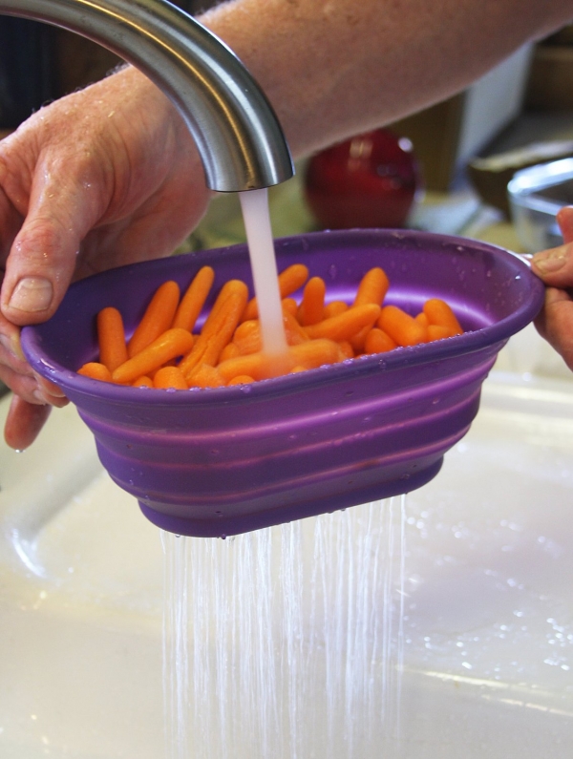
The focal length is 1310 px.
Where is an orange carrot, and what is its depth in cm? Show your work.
Location: (282, 362)
Opposite edges: (219, 371), (340, 350)
Size in pixels = sqrt((340 - 219)^2 + (371 - 350)^2) = 123 px
Actual size ≈ 5.2 cm
Depth = focal length * actual size / size in pixels = 1310 * 5.2 / 123 = 55.4 cm
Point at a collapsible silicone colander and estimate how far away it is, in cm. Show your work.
Location: (301, 410)
Opposite edges: (95, 436), (538, 310)
Size in pixels = sqrt((538 - 95)^2 + (436 - 310)^2) = 461 px
Actual size ≈ 18.5 cm
Depth = focal length * actual size / size in pixels = 1310 * 18.5 / 461 = 52.6 cm
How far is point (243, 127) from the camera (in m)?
0.48
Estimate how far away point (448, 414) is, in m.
0.55
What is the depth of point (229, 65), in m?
0.48
